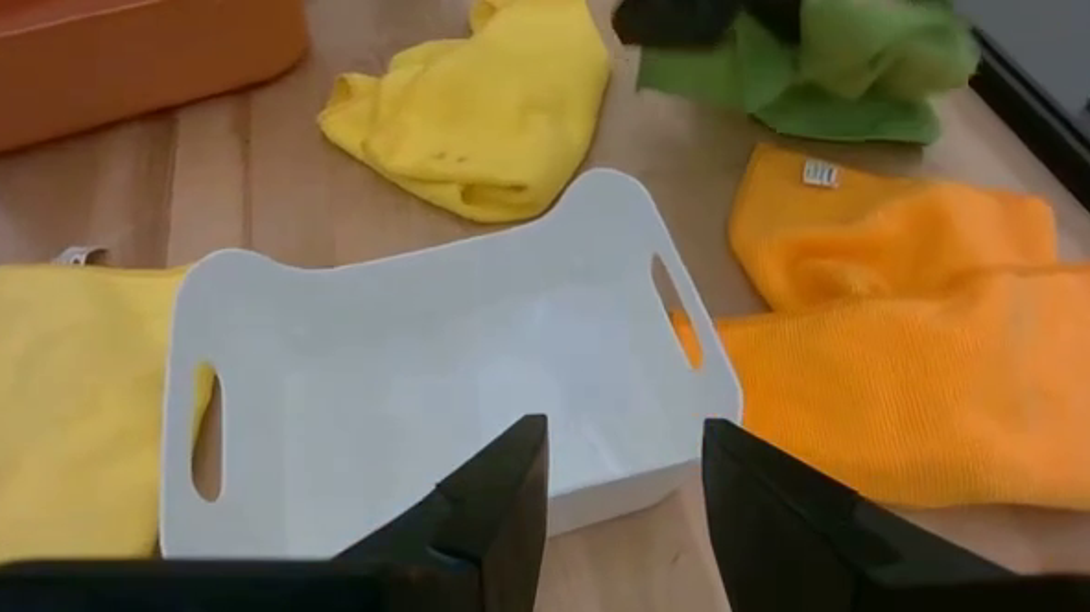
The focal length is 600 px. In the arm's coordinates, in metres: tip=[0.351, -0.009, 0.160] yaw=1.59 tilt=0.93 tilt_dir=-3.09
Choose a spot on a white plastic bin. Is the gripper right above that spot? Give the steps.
White plastic bin: at (441, 369)
Spot straight below the gripper: (618, 590)
Gap right in the picture ~ -0.082 m
Gap up in the picture ~ 0.098 m
Picture right, in the arm's axes = (cos(yaw), sin(yaw)) = (cos(1.59), sin(1.59)) = (-0.019, 1.000)
Picture up, in the arm's axes = (-sin(yaw), cos(yaw)) = (-1.000, -0.019)
Move = gap right * picture right + gap up * picture up = -0.082 * (-0.019, 1.000) + 0.098 * (-1.000, -0.019) = (-0.096, -0.084) m
New position = tip + move = (0.351, -0.009) + (-0.096, -0.084) = (0.255, -0.093) m
Length of the move = sqrt((-0.096)**2 + (-0.084)**2) = 0.128 m
Lined up (within 0.02 m)? 0.128 >= 0.02, so no
